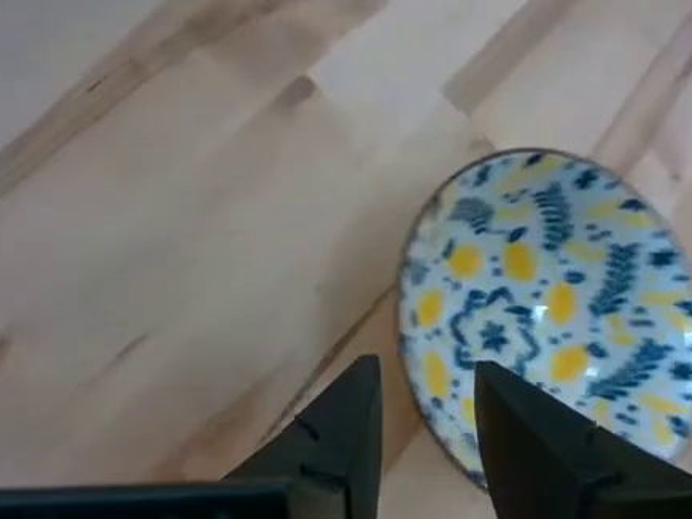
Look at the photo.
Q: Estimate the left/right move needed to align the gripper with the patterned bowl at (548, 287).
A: Right by 0.056 metres
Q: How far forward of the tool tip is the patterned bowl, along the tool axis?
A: 0.106 metres
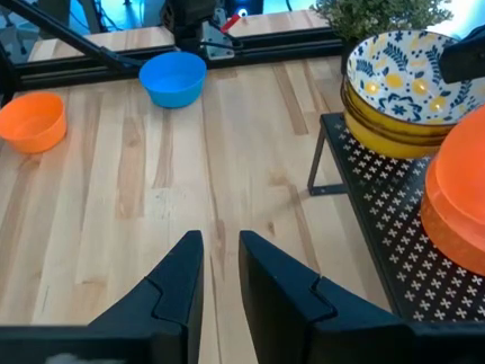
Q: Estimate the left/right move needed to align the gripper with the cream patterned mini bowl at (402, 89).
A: Right by 0.197 metres
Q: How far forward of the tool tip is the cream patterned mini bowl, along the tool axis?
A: 0.280 metres
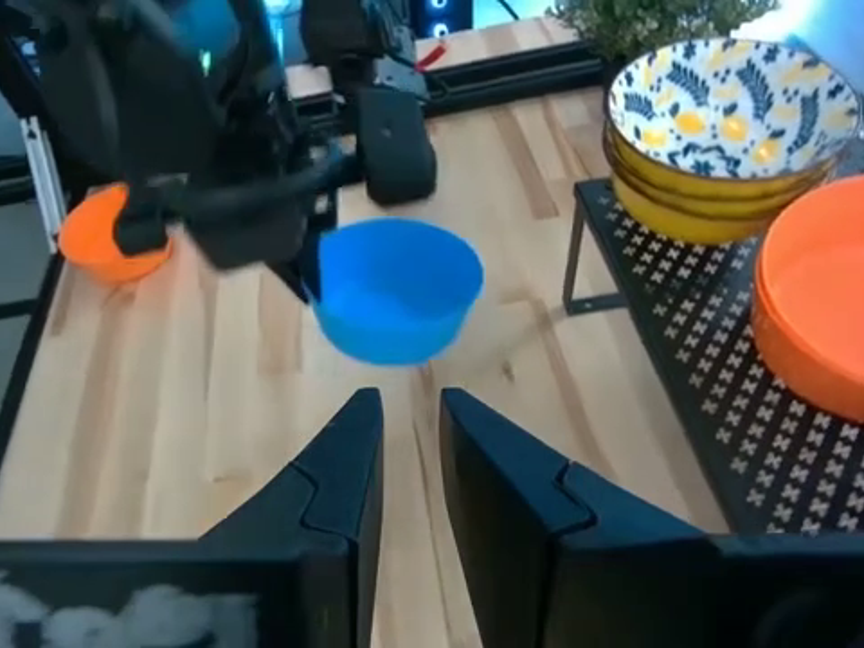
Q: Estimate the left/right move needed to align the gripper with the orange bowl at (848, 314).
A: Right by 0.244 metres
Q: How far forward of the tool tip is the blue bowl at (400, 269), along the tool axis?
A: 0.314 metres
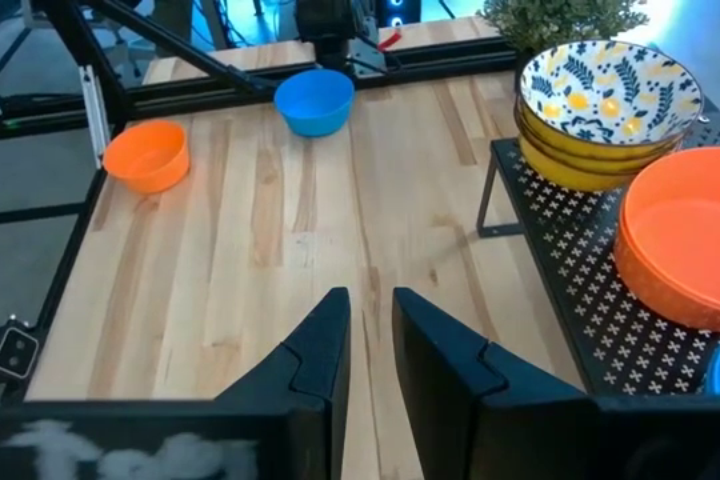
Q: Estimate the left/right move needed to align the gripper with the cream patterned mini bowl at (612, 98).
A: Right by 0.214 metres
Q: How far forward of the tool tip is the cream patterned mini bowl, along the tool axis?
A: 0.277 metres
